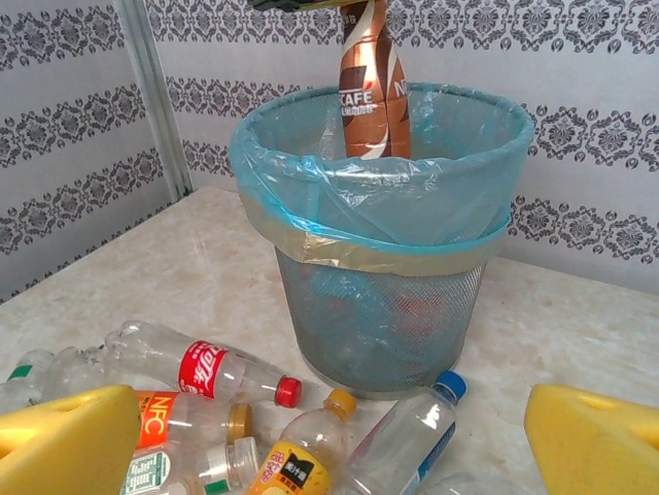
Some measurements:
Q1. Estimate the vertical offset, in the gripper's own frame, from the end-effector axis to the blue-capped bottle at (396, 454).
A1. 25.1 centimeters down

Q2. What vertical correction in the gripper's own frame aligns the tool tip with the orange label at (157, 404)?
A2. 23.1 centimeters down

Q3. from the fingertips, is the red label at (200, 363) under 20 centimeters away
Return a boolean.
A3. False

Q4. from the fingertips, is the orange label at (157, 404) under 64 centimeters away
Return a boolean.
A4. True

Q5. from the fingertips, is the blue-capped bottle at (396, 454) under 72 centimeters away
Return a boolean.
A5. True

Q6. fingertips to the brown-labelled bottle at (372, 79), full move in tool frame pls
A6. 3.5 centimeters right, 5.6 centimeters up and 28.2 centimeters forward

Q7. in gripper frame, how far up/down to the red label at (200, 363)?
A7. 22.0 centimeters down

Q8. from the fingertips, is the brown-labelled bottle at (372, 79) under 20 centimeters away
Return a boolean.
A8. False

